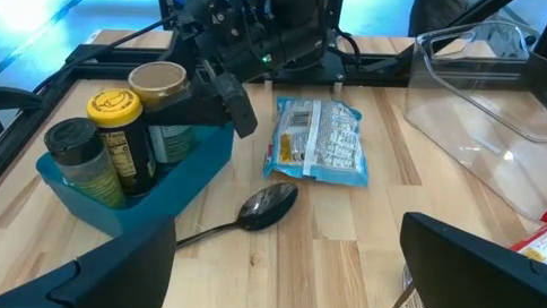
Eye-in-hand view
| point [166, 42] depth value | 69.4 cm |
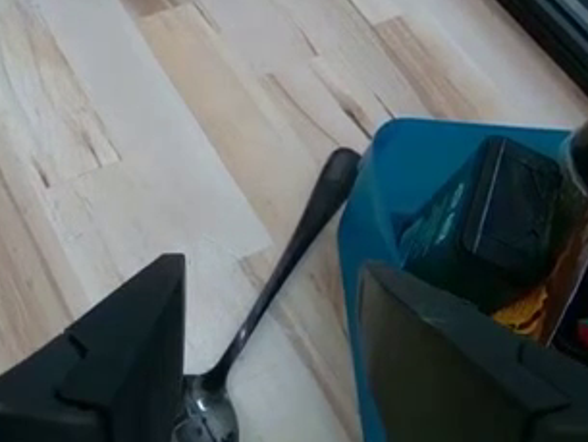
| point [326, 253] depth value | 30.3 cm |
